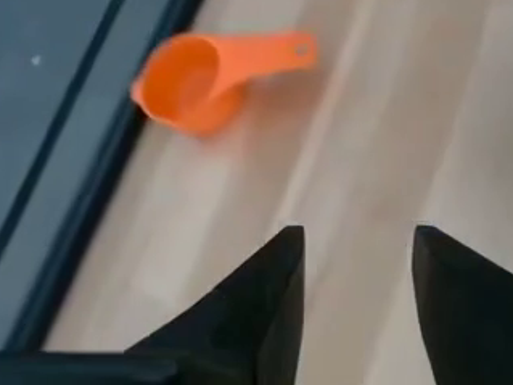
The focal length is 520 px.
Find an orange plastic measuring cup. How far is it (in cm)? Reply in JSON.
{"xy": [201, 68], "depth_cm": 41.0}
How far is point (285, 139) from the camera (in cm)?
37.3
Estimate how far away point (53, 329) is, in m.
0.393
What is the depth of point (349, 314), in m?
0.311
